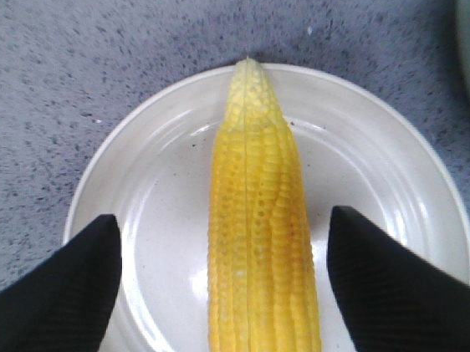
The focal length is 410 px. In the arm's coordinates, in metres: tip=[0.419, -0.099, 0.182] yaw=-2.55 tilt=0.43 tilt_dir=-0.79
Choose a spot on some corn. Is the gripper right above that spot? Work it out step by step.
Corn: pixel (263, 309)
Spot straight below the gripper: (233, 207)
Offset right in the picture ≈ 0.013 m
Offset up in the picture ≈ -0.043 m
Picture right, in the arm's axes = (cos(yaw), sin(yaw)) = (cos(-2.55), sin(-2.55)) = (-0.830, -0.558)
Picture up, in the arm's axes = (-sin(yaw), cos(yaw)) = (0.558, -0.830)
Move = offset right × picture right + offset up × picture up = 0.013 × (-0.830, -0.558) + (-0.043) × (0.558, -0.830) = (-0.035, 0.028) m
New position = tip + move = (0.419, -0.099) + (-0.035, 0.028) = (0.384, -0.071) m
Length of the move = √((-0.035)² + 0.028²) = 0.045 m
Lined up (within 0.02 m)? 0.045 ≥ 0.02, so no
